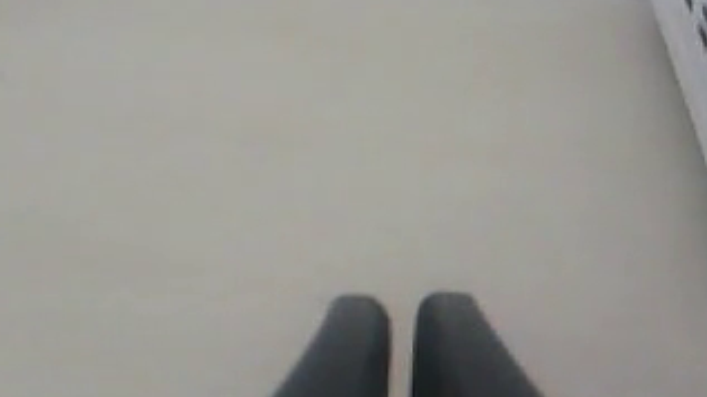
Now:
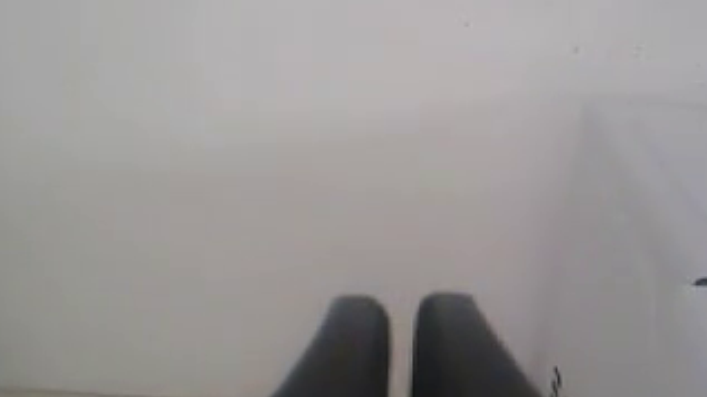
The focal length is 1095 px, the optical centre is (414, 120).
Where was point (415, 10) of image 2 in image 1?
out of view
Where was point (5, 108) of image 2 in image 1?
out of view
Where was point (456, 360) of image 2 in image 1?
on the gripper
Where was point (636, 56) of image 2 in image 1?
out of view
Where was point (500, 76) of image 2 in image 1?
out of view
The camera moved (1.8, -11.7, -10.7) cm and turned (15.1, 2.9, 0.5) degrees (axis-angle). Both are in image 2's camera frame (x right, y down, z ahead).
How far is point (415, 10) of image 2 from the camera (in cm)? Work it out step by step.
Same point in image 1: out of view, so can't triangulate
Depth by eye ≈ 69.1 cm
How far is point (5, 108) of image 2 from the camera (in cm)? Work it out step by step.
Same point in image 1: out of view, so can't triangulate
Depth by eye ≈ 70.7 cm
